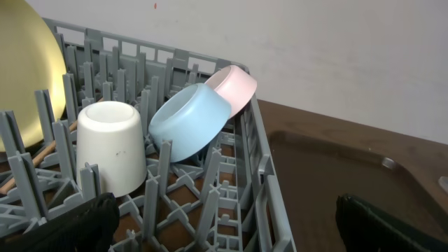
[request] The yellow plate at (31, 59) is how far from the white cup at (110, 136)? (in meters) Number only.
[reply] 0.226
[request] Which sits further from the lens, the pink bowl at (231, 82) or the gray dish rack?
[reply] pink bowl
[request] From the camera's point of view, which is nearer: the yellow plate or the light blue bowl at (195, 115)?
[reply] light blue bowl
